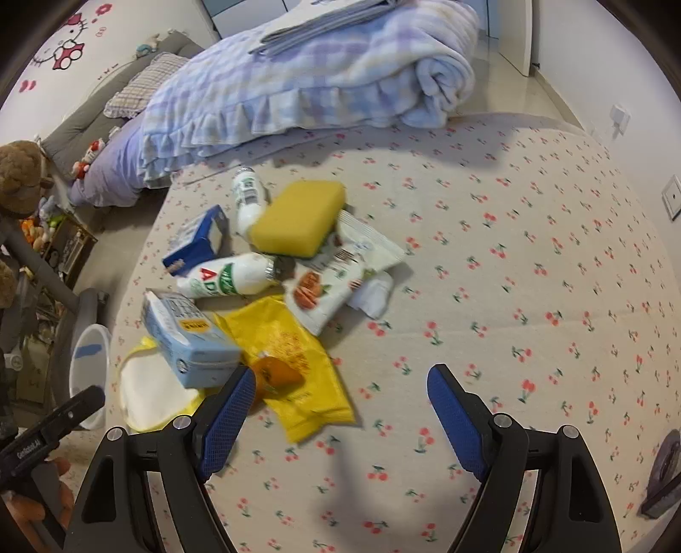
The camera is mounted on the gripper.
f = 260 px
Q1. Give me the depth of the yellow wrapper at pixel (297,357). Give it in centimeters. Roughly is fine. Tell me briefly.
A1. It's about 19 cm away.

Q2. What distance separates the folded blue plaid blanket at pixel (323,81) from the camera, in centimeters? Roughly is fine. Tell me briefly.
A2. That's 22 cm.

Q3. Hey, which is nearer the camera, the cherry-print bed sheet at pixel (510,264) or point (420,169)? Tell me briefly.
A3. Closer: the cherry-print bed sheet at pixel (510,264)

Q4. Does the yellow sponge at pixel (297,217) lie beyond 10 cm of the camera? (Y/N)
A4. Y.

